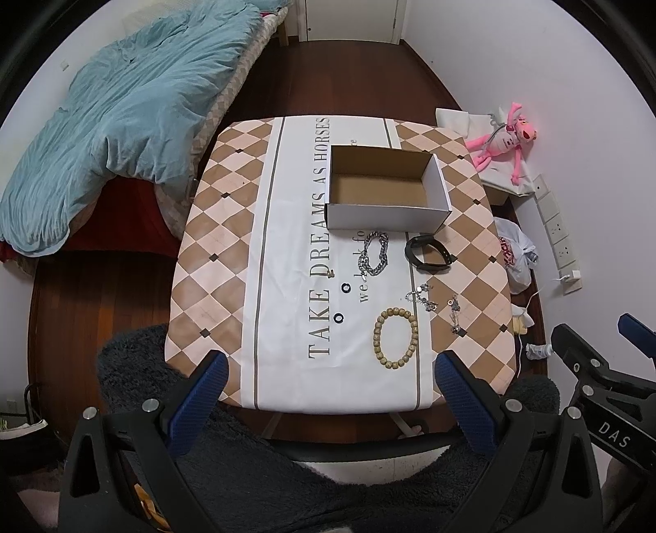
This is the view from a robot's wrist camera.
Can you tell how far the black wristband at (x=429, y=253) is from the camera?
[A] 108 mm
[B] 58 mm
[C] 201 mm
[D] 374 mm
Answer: [D] 374 mm
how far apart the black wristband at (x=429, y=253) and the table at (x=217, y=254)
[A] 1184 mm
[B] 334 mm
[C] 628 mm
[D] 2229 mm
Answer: [B] 334 mm
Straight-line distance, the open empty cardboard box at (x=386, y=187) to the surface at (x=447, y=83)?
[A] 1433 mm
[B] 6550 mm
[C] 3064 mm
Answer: [A] 1433 mm
